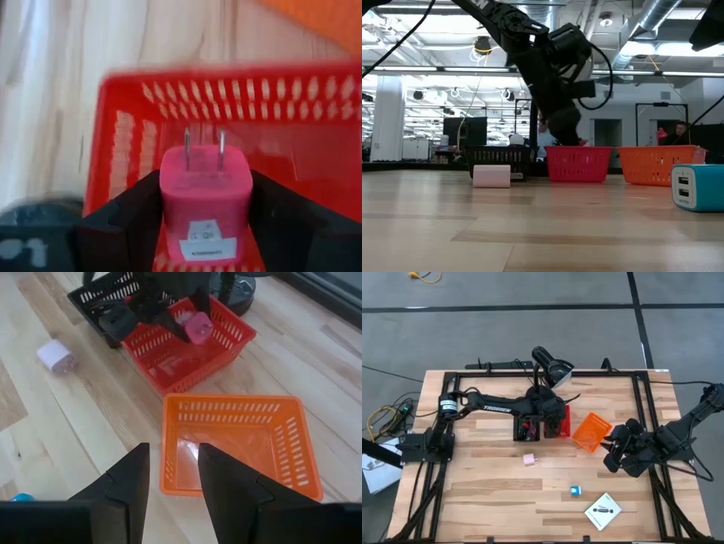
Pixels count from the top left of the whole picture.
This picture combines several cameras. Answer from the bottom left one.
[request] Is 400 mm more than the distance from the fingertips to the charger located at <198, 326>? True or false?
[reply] true
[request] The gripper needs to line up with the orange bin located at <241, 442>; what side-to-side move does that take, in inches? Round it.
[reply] Estimate: 4 in to the right.
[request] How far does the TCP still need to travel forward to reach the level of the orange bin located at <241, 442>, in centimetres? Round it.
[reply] 18 cm ahead.
